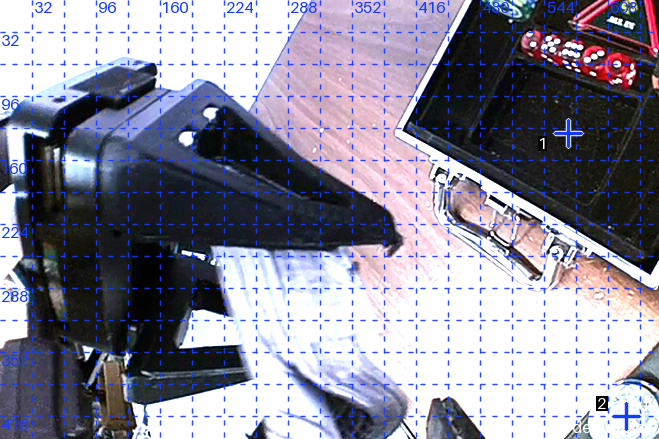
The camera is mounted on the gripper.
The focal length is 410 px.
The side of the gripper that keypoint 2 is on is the right.
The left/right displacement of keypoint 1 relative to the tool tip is 12.9 centimetres to the right.
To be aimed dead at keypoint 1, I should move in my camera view up.
